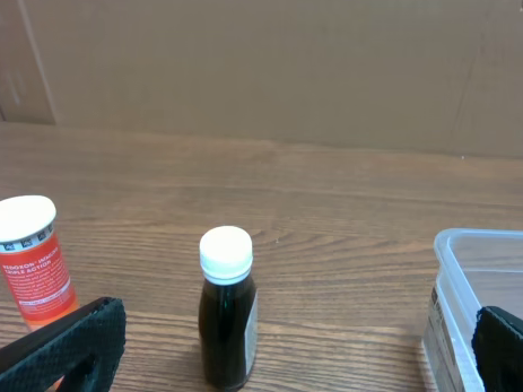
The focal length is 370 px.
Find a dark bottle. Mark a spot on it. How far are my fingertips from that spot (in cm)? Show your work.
Where the fingertips would meet: pixel (294, 319), depth ≈ 9.5 cm
Dark bottle: pixel (227, 305), depth ≈ 20.5 cm
Forward = object depth - fingertip depth = 20.5 - 9.5 = 11.0 cm
Right of the fingertips ≈ -3.9 cm
Down from the fingertips ≈ 3.1 cm
Total distance = √(forward² + right² + down²) = √(11.0² + (-3.9)² + 3.1²) = 12.1 cm
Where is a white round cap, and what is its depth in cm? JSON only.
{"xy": [19, 216], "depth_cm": 17.8}
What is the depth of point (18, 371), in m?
0.06
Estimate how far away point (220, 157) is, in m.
0.55
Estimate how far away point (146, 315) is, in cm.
29.3
